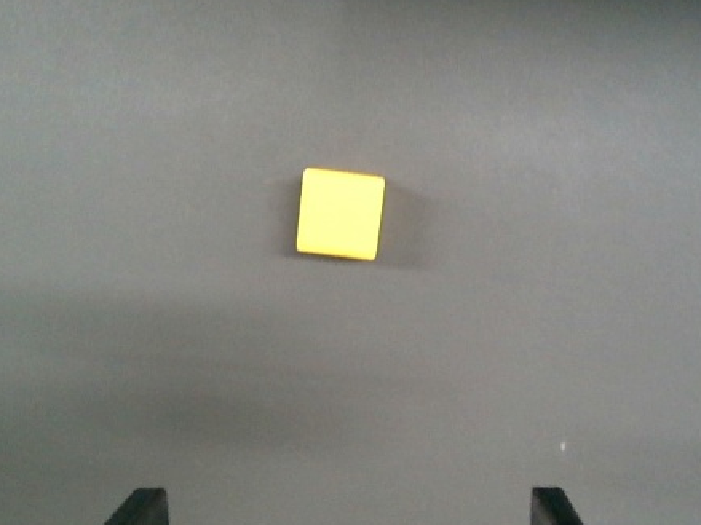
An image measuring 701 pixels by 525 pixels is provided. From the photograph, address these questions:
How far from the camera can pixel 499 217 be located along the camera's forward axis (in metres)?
0.424

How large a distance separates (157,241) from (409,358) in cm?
19.5

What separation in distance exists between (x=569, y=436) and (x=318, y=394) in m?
0.187

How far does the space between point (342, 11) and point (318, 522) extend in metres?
0.365

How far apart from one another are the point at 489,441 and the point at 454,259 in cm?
13.8

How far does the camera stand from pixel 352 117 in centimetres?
42.0

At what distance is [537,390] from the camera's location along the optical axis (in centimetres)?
44.0

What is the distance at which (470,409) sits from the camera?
444 millimetres

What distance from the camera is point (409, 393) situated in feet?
1.456

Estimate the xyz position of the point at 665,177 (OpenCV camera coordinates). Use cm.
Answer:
(21.6, -5.8, 41.6)

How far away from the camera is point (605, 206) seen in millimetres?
420

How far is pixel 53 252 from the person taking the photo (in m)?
0.440

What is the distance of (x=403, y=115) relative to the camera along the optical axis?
0.418 metres

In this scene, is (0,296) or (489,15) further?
(0,296)

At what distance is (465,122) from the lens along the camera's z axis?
417 mm

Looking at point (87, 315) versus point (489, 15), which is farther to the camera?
point (87, 315)

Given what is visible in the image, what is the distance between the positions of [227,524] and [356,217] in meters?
0.260

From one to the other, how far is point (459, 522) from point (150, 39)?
40.7cm

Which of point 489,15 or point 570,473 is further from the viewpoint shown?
point 570,473

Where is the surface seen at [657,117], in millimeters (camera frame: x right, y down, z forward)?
(207, -98, 411)

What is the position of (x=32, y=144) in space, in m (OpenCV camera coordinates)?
(-0.216, -0.080, 0.431)
